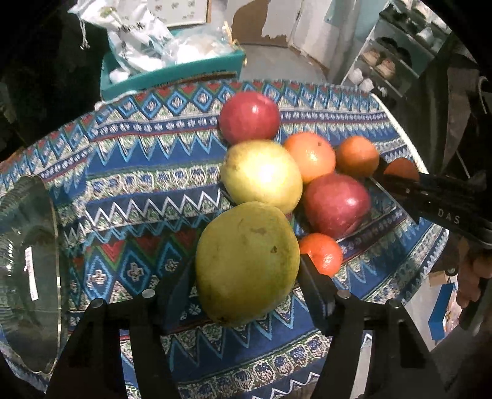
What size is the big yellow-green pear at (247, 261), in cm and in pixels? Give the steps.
Physical span ≈ 6.0 cm
Edges: (196, 282), (298, 242)
Span in the image = √((298 - 196)² + (282 - 242)²) = 110 px
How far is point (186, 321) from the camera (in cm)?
12.9
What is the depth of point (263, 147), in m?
0.152
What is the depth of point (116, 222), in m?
0.141
